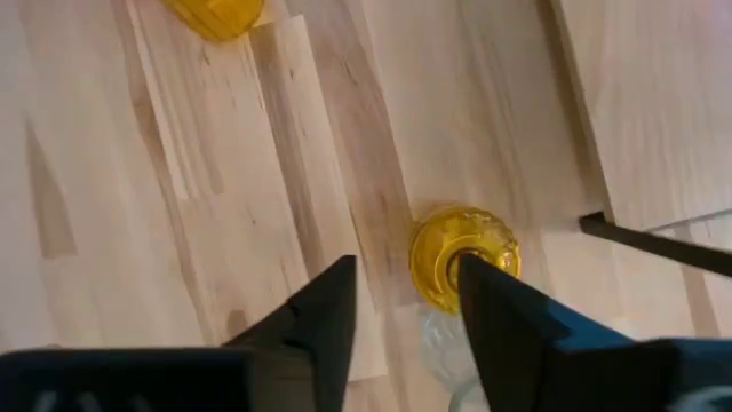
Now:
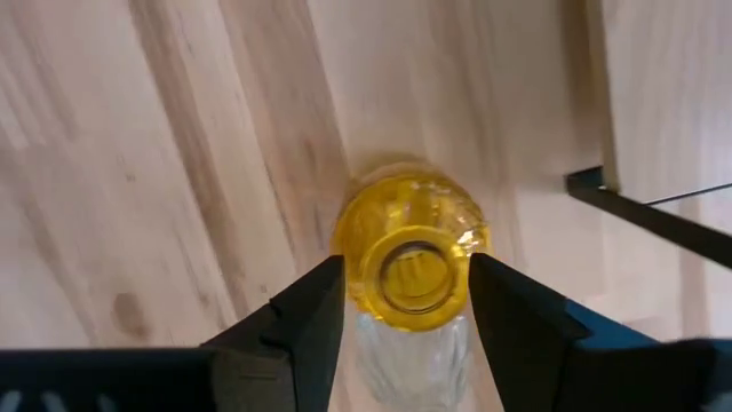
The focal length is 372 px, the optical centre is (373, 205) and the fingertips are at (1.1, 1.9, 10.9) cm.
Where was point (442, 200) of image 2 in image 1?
[484, 225]
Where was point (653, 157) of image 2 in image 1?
[637, 196]
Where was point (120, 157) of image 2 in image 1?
[249, 206]
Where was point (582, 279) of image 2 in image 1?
[602, 300]
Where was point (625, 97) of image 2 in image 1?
[610, 156]
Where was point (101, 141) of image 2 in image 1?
[236, 194]
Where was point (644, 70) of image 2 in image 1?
[620, 136]
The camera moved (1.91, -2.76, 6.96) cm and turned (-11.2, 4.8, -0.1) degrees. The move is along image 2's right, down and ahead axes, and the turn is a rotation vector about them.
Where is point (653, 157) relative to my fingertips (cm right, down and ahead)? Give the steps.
Same point in image 1: (637, 196)
Lens distortion: small
Corrected for the turn = (637, 196) rotated by (11.2, -4.8, 0.1) degrees = (598, 125)
Parallax in x = 598 - 653 = -55 px
Pixels from centre = 598 - 373 = 225 px
Depth = (focal length * move right - pixels from centre * move ahead) / parallax = (372 * 1.91 - 225 * 6.96) / (-55) = (710.52 - 1566) / (-55) = -855.48 / (-55) = 15.6 cm
Right of the camera: about 11.9 cm
Down from the camera: about -2.1 cm
Offset = (right, down, depth) - fingertips = (11.9, -2.1, 15.6) - (1.1, 1.9, 10.9) = (10.8, -4.0, 4.7) cm
Between the fingers? no
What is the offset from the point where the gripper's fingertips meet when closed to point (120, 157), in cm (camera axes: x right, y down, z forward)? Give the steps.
Same point in image 1: (249, 206)
Lens distortion: small
Corrected for the turn = (249, 206) rotated by (11.2, -4.8, 0.1) degrees = (210, 131)
Parallax in x = 210 - 120 = 90 px
Pixels from centre = 210 - 373 = -163 px
Depth = (focal length * move right - pixels from centre * move ahead) / parallax = (372 * 1.91 - (-163) * 6.96) / 90 = (710.52 - (-1134.48)) / 90 = 1845 / 90 = 20.5 cm
Right of the camera: about -14.2 cm
Down from the camera: about -2.7 cm
Offset = (right, down, depth) - fingertips = (-14.2, -2.7, 20.5) - (1.1, 1.9, 10.9) = (-15.3, -4.6, 9.6) cm
Between the fingers? no
